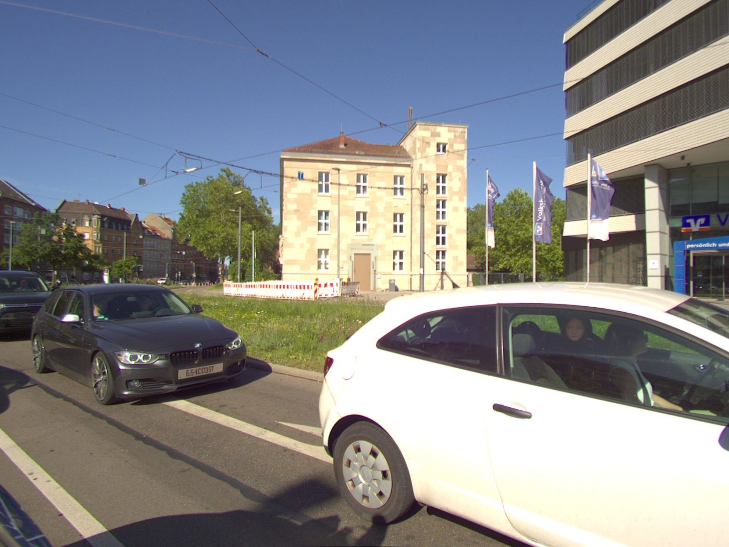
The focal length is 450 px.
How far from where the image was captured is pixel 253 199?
6801 cm

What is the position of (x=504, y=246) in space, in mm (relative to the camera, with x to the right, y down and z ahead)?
(20198, -3783, 65843)

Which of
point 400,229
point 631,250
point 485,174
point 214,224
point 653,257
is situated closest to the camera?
point 485,174

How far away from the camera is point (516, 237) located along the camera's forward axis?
211 ft

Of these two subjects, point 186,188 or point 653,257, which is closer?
point 653,257

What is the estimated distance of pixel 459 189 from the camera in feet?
141

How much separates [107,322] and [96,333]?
5.06 ft

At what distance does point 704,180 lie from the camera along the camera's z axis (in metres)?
28.6

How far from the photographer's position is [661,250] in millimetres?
28575

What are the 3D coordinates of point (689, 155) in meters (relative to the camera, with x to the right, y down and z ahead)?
(18.83, -6.65, 26.62)

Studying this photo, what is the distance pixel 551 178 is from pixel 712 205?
13407mm

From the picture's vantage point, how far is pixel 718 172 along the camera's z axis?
28.3 meters

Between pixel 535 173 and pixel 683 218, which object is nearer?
pixel 535 173

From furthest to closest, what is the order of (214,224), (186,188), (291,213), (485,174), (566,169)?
(186,188)
(214,224)
(291,213)
(566,169)
(485,174)

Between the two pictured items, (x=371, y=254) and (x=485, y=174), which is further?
(x=371, y=254)

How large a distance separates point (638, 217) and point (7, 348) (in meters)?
34.3

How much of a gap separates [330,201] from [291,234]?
468 centimetres

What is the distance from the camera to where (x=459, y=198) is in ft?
141

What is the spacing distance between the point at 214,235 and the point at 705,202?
5362cm

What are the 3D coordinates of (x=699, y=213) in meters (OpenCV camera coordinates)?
(20.85, -3.63, 28.56)

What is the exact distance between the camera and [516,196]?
69745 millimetres

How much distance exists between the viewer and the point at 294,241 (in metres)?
41.6

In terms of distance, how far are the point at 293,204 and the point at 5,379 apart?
3564 cm
